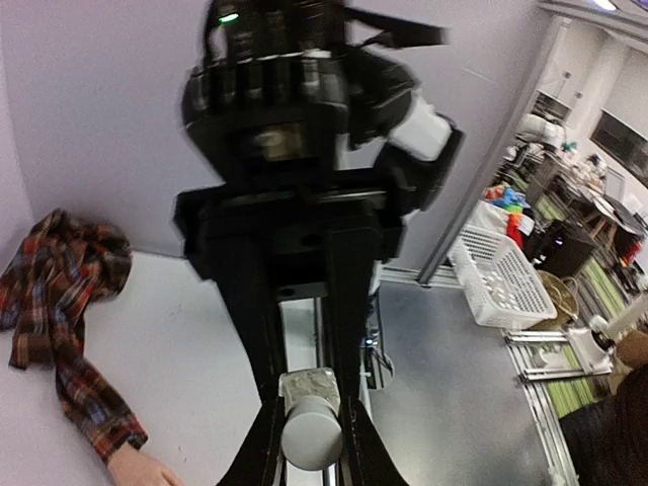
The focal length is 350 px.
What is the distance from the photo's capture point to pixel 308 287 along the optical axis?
16.5 centimetres

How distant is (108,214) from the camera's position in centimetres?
70.6

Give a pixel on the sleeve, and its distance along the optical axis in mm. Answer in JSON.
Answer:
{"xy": [61, 294], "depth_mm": 500}

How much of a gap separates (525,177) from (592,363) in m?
2.989

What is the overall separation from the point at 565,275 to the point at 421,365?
231.1 cm

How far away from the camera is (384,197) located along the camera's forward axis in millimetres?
152

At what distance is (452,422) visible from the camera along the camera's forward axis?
0.584 meters

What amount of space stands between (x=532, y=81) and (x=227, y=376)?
0.793 m

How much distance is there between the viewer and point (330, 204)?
14.3cm

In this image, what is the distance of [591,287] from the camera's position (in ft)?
8.526

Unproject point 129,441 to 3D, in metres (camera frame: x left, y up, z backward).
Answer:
(0.287, -0.315, -0.412)

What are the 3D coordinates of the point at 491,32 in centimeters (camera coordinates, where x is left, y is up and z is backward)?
(-31.2, 36.2, -48.3)

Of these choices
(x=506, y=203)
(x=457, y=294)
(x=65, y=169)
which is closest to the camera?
(x=65, y=169)

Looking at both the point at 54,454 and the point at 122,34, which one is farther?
the point at 122,34

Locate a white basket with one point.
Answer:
(501, 278)

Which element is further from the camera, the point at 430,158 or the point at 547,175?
the point at 547,175

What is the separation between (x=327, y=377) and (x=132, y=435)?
1.568 ft

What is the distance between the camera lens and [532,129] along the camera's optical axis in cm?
156.3

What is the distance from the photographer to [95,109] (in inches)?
21.49
